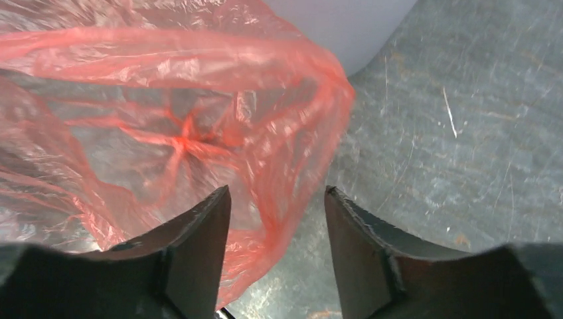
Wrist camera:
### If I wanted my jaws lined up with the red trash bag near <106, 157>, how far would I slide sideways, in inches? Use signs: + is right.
-6

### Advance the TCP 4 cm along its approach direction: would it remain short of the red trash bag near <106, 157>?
Yep

